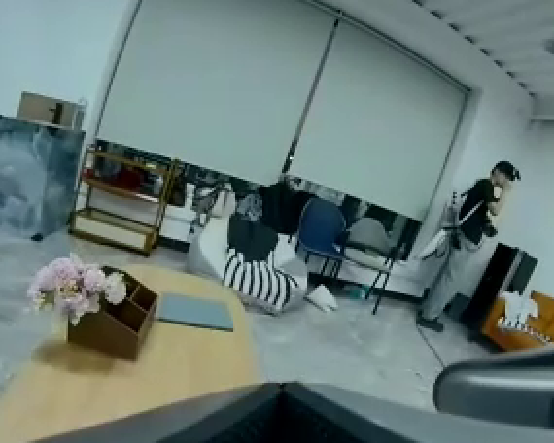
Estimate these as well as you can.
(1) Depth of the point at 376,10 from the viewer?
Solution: 214.7 cm
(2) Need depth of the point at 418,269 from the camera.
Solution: 290.6 cm
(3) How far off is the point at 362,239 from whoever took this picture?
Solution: 262.9 cm
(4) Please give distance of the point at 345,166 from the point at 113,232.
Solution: 202.3 cm
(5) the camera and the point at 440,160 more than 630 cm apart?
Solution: no
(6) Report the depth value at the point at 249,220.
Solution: 233.5 cm
